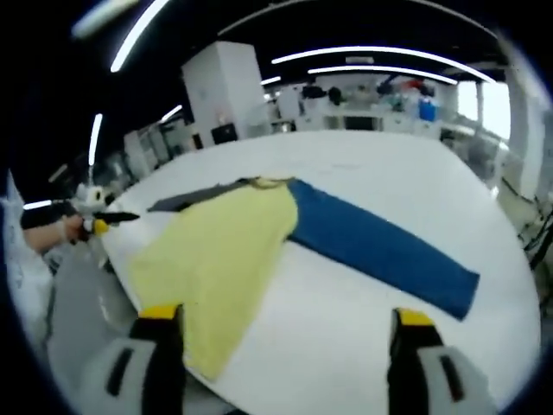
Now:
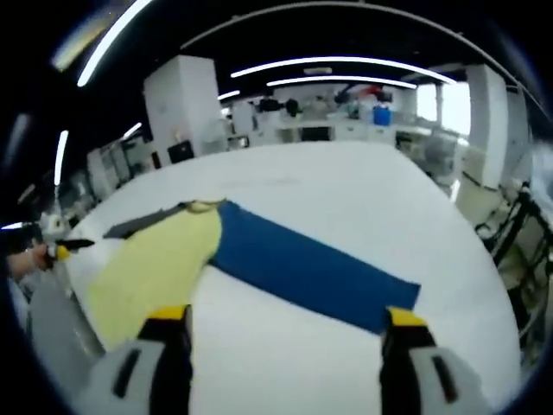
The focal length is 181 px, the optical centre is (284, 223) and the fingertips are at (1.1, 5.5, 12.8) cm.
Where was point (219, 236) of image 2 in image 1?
[294, 212]
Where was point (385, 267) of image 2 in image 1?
[452, 256]
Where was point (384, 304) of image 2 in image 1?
[451, 291]
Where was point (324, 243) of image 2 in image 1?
[402, 228]
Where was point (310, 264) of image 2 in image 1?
[393, 245]
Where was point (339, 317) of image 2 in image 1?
[421, 298]
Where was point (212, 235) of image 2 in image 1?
[287, 211]
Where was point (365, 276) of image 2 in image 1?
[437, 262]
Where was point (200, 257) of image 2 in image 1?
[274, 232]
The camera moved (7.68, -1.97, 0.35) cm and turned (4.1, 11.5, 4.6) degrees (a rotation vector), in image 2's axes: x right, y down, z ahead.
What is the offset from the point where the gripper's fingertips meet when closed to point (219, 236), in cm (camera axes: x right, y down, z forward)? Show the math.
Same point in image 1: (294, 212)
Lens distortion: too large to triangulate
Depth by eye ≈ 33.9 cm
Right of the camera ≈ -12.8 cm
Down from the camera ≈ 2.6 cm
Offset = (right, down, depth) - fingertips = (-12.8, 2.6, 33.9) - (1.1, 5.5, 12.8) = (-13.9, -2.9, 21.1) cm
If I closed now, would that point be between the fingertips? no
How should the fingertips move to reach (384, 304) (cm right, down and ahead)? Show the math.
Same point in image 1: (451, 291)
Lens distortion: too large to triangulate
Depth by eye ≈ 18.0 cm
Right of the camera ≈ 12.2 cm
Down from the camera ≈ 9.9 cm
Offset = (right, down, depth) - fingertips = (12.2, 9.9, 18.0) - (1.1, 5.5, 12.8) = (11.1, 4.4, 5.2) cm
If I closed now, would that point be between the fingertips? no
